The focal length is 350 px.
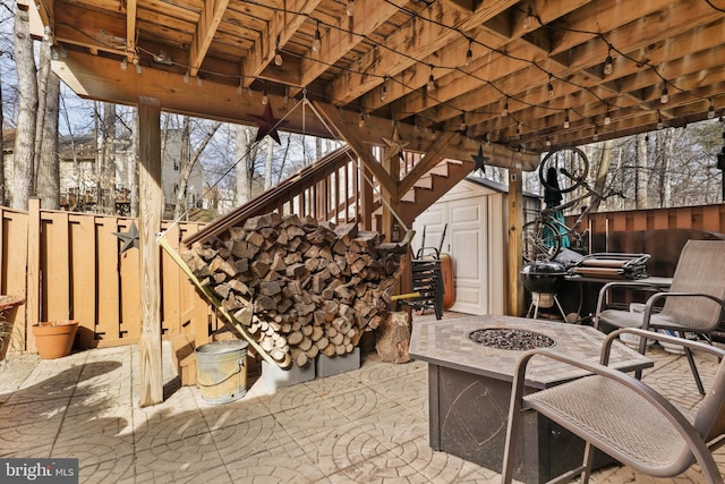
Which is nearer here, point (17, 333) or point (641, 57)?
point (641, 57)

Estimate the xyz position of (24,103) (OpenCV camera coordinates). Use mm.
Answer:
(-5016, -2050, 5188)

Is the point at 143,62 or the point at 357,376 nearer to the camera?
the point at 143,62

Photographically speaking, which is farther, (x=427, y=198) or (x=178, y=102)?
(x=427, y=198)

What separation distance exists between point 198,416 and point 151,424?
278 millimetres

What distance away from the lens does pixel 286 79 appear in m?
2.76

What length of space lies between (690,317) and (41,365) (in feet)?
17.8

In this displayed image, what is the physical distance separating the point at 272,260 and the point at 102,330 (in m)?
2.52

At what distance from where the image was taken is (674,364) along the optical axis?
313cm

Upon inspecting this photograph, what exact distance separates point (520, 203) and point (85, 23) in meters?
4.99

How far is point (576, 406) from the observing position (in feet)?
3.79

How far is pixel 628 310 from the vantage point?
4113mm

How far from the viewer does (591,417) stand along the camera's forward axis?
110cm

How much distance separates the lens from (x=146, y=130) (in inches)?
99.5

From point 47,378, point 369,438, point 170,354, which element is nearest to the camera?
point 369,438

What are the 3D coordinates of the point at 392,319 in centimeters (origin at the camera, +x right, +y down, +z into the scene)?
(29, 75, 340)

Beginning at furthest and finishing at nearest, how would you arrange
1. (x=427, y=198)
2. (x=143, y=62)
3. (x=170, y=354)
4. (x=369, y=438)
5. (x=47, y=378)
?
(x=427, y=198), (x=170, y=354), (x=47, y=378), (x=143, y=62), (x=369, y=438)

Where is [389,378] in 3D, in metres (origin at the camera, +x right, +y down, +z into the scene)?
(0.23, 1.17, 3.00)

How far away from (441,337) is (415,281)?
2420 millimetres

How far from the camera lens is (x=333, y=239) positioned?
3.13m

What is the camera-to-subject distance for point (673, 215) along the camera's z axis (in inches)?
168

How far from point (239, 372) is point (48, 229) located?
2806mm

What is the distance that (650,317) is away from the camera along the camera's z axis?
8.22ft
